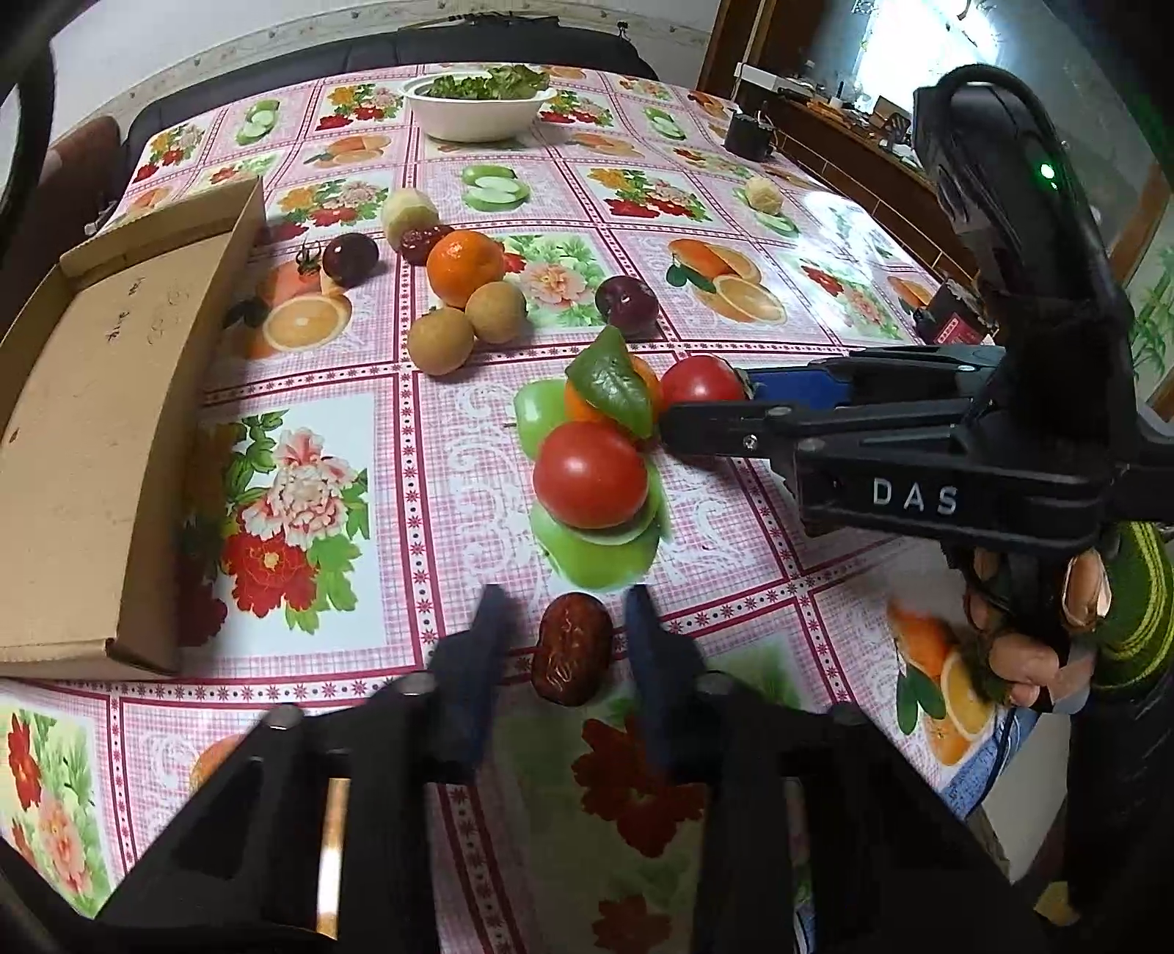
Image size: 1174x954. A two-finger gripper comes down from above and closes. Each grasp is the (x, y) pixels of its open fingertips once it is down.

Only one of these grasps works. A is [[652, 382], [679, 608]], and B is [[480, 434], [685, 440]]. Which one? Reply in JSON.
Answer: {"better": "B", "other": "slips"}

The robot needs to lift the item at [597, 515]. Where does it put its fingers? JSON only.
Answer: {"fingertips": [[508, 436], [668, 451]]}

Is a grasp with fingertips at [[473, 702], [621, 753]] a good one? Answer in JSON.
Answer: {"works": false, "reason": "misses"}

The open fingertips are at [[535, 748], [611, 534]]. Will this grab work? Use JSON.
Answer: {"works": false, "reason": "blocked"}

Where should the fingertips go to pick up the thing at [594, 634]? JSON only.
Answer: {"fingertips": [[498, 630], [642, 674]]}

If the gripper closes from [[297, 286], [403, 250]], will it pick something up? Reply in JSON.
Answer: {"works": false, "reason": "blocked"}

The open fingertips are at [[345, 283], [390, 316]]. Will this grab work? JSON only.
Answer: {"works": false, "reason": "finger_hits_object"}

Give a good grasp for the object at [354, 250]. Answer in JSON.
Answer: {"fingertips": [[318, 269], [393, 264]]}

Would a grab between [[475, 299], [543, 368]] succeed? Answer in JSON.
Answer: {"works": false, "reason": "blocked"}

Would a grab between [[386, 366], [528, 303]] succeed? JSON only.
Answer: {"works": true}

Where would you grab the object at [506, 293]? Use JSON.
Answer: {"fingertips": [[392, 375], [537, 310]]}

